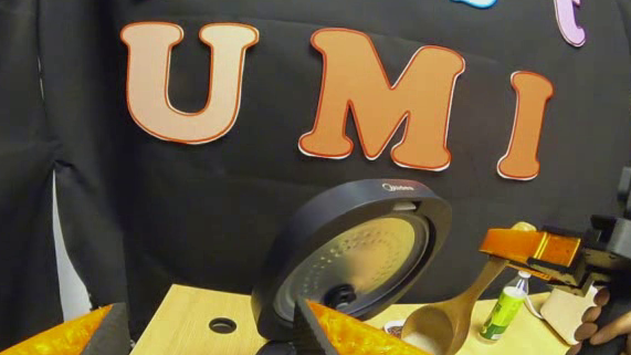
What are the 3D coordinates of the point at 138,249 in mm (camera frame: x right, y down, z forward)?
(-516, 257, 942)

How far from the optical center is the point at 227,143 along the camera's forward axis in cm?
80.0

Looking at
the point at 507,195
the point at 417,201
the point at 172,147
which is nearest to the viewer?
the point at 417,201

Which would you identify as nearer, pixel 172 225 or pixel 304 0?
pixel 304 0

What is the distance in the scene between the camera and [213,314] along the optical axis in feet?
2.38

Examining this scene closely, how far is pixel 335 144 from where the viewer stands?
0.80m

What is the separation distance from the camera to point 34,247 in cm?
69.6

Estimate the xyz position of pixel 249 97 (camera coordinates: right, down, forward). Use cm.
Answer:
(-14.5, -20.4, 76.6)

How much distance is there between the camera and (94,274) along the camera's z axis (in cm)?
88.9

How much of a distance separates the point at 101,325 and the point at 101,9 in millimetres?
952

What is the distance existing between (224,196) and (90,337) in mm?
758

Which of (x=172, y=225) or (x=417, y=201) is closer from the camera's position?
(x=417, y=201)

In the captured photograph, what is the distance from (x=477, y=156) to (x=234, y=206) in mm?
640

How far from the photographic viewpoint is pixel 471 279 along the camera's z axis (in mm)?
941

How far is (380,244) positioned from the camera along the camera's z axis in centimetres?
41.1

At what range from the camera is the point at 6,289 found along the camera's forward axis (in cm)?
57.1

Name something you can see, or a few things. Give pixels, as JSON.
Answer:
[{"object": "wooden spoon", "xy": [448, 319]}]

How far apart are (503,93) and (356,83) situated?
419 millimetres
